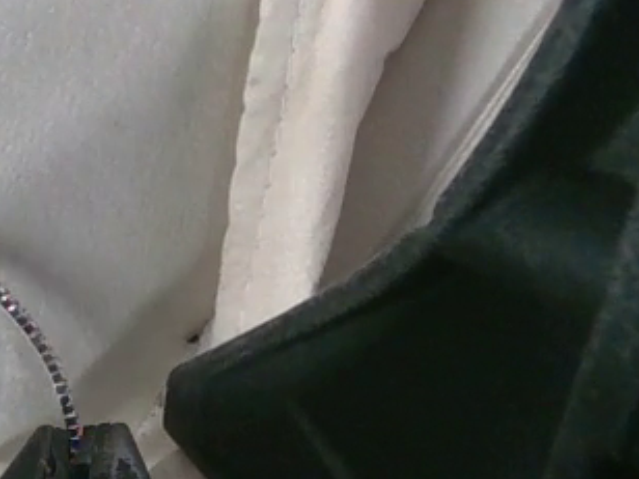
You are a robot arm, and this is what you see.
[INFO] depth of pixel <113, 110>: 0.117 meters.
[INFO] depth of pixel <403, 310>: 0.101 meters.
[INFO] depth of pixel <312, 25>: 0.131 meters.
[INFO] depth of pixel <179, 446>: 0.141 meters.
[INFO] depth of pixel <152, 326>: 0.146 meters.
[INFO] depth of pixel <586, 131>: 0.078 meters.
